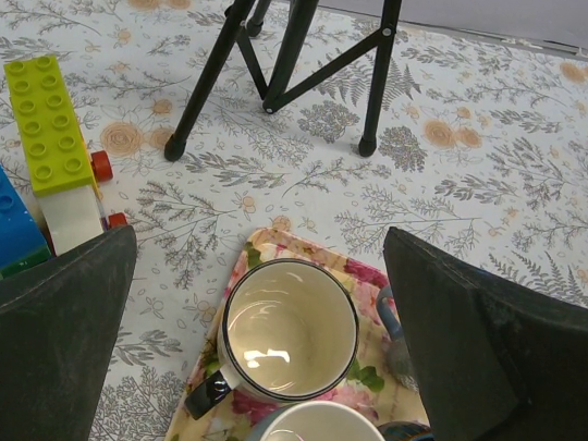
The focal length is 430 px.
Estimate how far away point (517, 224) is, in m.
0.466
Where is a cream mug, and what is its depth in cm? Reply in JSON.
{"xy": [289, 323], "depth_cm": 35.3}
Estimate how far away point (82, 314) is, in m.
0.107
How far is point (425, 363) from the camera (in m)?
0.115
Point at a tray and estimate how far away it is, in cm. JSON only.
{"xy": [368, 390], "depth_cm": 34.5}
